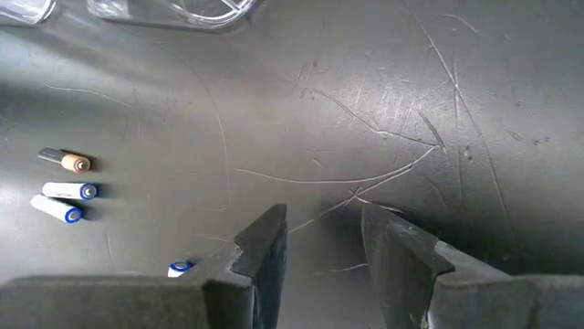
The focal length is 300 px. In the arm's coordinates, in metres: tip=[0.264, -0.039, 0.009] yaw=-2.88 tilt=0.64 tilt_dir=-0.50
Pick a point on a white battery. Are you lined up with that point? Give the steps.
White battery: pixel (61, 210)
Going straight down, the gripper lands at: (337, 213)
Offset right in the image ≈ -0.179 m
Offset up in the image ≈ -0.006 m
Image right, in the arm's axes = (cos(yaw), sin(yaw)) = (cos(-2.88), sin(-2.88)) = (-0.966, -0.259)
Image up, in the arm's axes = (-sin(yaw), cos(yaw)) = (0.259, -0.966)
Move = offset right · image right + offset up · image up = -0.179 · (-0.966, -0.259) + (-0.006) · (0.259, -0.966) = (0.171, 0.052) m
New position = tip + move = (0.264, -0.039) + (0.171, 0.052) = (0.435, 0.013) m
Distance to move = √(0.171² + 0.052²) = 0.179 m
Lined up (within 0.02 m)? 0.179 ≥ 0.02, so no
